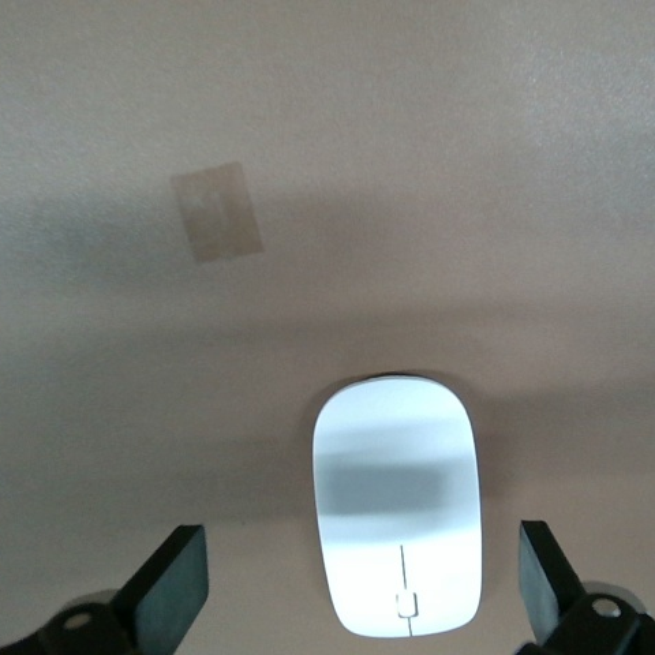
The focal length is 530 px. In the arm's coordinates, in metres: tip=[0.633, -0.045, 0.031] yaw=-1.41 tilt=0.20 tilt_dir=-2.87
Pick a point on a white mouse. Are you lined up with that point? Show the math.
White mouse: pixel (396, 474)
Where the gripper would land: (367, 488)
Error right in the picture ≈ 0.011 m
Error up in the picture ≈ 0.005 m
Picture right, in the arm's axes = (cos(yaw), sin(yaw)) = (cos(-1.41), sin(-1.41)) = (0.160, -0.987)
Picture up, in the arm's axes = (-sin(yaw), cos(yaw)) = (0.987, 0.160)
Move = error right × picture right + error up × picture up = 0.011 × (0.160, -0.987) + 0.005 × (0.987, 0.160) = (0.007, -0.010) m
Target = tip + move = (0.633, -0.045) + (0.007, -0.010) = (0.640, -0.055) m
Distance to move = √(0.007² + (-0.010)²) = 0.012 m
Lined up (within 0.02 m)? 0.012 < 0.02, so yes
